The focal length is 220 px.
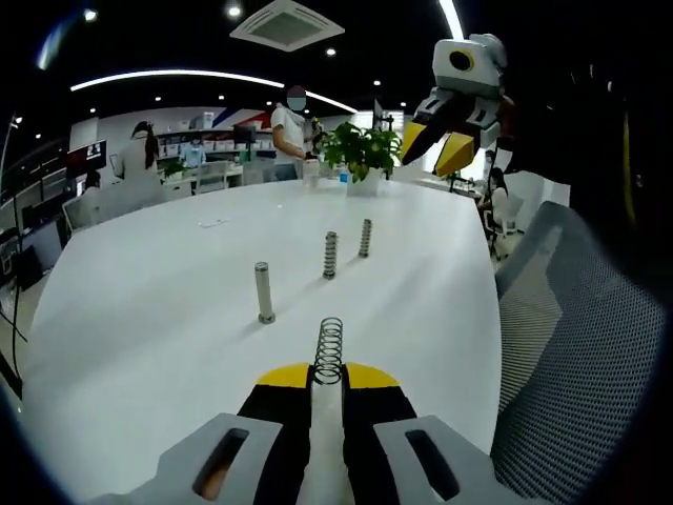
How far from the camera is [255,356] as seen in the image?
0.535ft

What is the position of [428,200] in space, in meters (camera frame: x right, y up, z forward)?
(0.485, 0.303, 1.020)

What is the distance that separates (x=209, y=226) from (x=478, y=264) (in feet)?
1.904

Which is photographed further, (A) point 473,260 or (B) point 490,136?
(A) point 473,260

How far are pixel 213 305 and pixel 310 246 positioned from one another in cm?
20.0

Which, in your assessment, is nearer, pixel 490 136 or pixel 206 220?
pixel 490 136

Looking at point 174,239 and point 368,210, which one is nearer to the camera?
point 174,239

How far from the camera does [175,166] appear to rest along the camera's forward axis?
266.0cm

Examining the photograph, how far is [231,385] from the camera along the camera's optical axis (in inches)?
5.25

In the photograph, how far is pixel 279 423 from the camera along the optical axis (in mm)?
55

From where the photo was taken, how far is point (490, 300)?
9.70 inches

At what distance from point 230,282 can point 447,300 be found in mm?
272

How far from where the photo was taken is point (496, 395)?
0.120m

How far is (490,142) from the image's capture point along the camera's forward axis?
146mm

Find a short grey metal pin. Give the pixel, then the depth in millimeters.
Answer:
(263,293), 188 millimeters

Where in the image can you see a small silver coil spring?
[329, 349]

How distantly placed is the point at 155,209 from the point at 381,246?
0.881m

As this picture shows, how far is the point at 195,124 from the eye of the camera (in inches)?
154.22

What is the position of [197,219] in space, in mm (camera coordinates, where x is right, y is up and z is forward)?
(-372, 114, 526)
